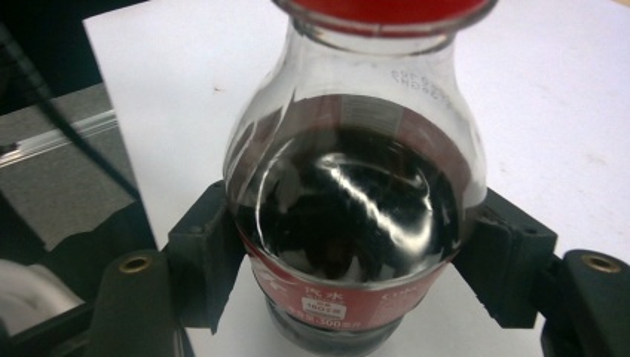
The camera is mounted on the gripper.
**Question:** Work out how far the cola bottle at (349, 223) is from the camera's viewpoint. I need it in cm. Answer in JSON.
**Answer:** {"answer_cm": 6.8}

**Question:** Give me the range from the camera to pixel (406, 280). I need it in cm. Answer in JSON.
**Answer:** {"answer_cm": 6.9}

**Question:** Of pixel (150, 161) and pixel (357, 164), which lies nearer to the camera? Answer in JSON.
**Answer:** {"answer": "pixel (357, 164)"}

**Question:** Which object, pixel (502, 301) or pixel (113, 225), has more distance to the camera? Answer in JSON.
**Answer:** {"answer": "pixel (113, 225)"}

